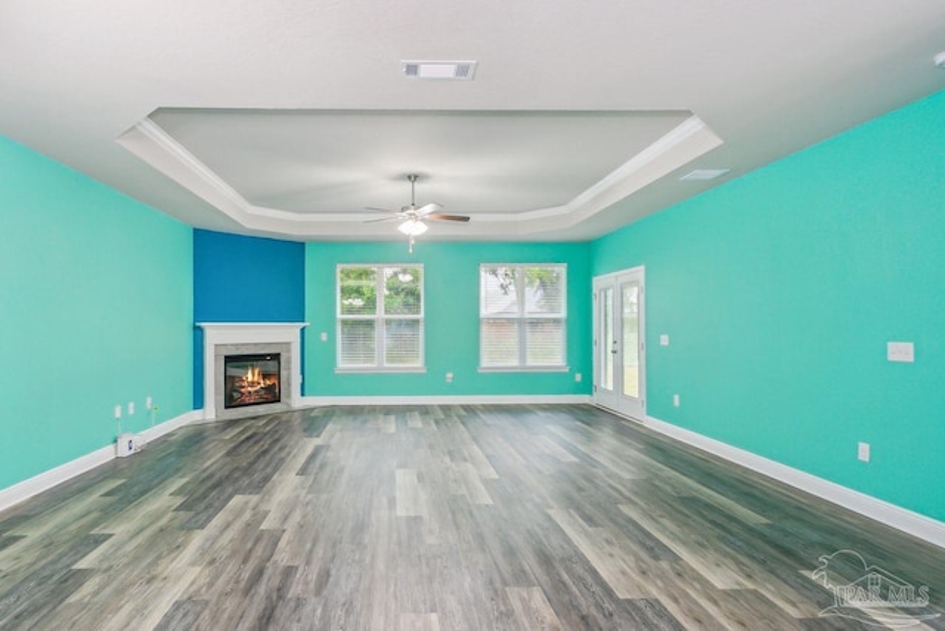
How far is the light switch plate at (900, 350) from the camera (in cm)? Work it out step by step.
Edge pixels: (886, 352), (915, 352)
Real span: about 18.6 cm
Span in pixels = 915 - 886 = 29 px
Focal length: about 520 px
Distance = focal length * real span / span in pixels = 520 * 18.6 / 29 = 333.5 cm
